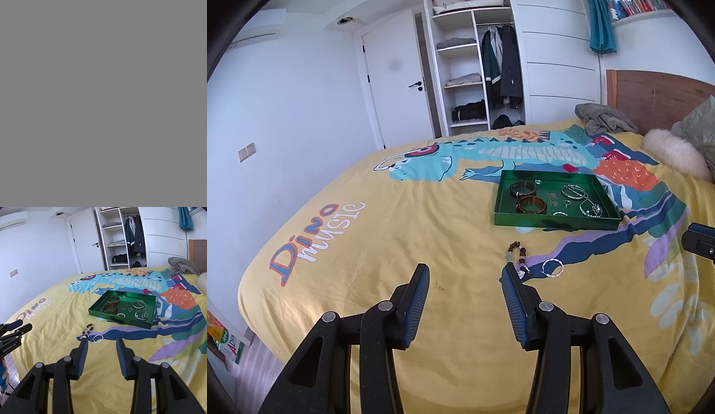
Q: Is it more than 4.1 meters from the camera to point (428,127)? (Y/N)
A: N
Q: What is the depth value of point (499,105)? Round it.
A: 1.61 meters
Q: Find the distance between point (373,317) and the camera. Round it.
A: 0.07 meters
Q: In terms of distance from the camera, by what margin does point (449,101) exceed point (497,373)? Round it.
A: 1.43 meters
